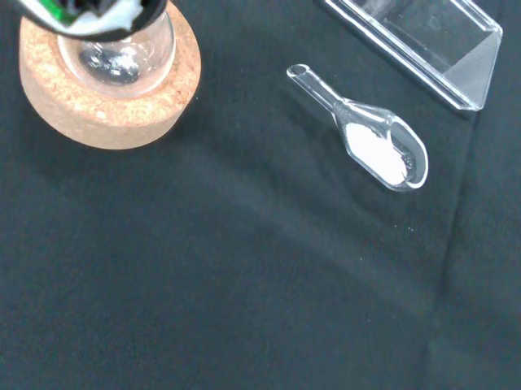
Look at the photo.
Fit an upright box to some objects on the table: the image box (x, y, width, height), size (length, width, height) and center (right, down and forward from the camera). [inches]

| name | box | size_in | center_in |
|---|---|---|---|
| cork ring stand | [20, 2, 181, 148] | [3.0, 2.2, 1.2] | [-2.6, -2.0, 9.3] |
| clear plastic scoop | [287, 64, 141, 128] | [4.2, 1.1, 1.0] | [2.3, -1.6, 11.8] |

